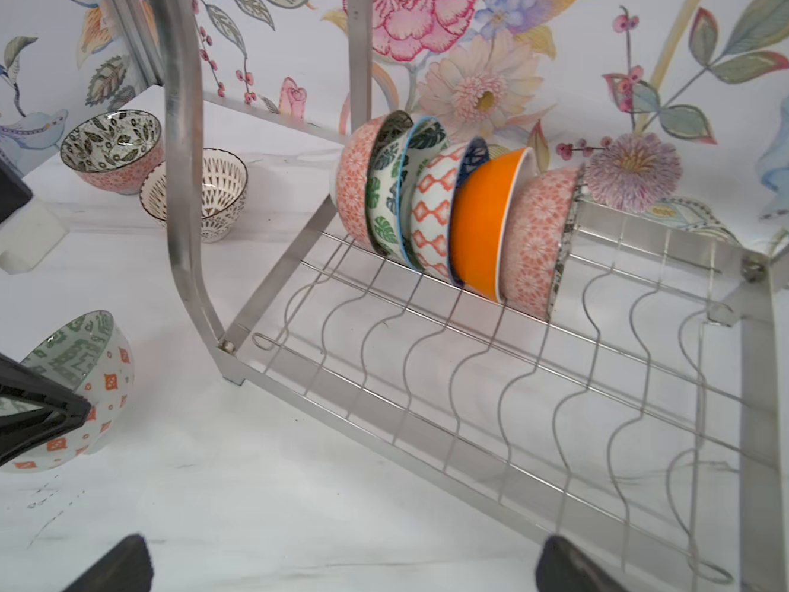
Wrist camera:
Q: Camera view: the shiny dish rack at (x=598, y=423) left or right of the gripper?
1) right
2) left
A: 1
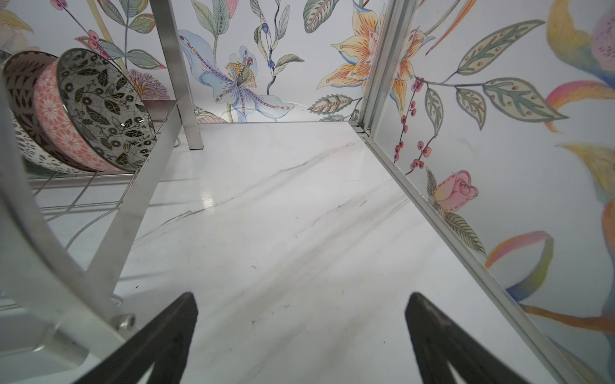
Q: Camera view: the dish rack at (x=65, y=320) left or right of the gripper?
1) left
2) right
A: 1
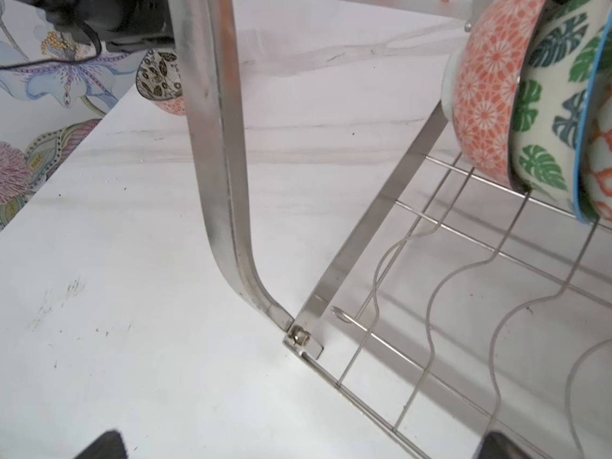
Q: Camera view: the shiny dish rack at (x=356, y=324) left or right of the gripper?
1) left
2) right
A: 2
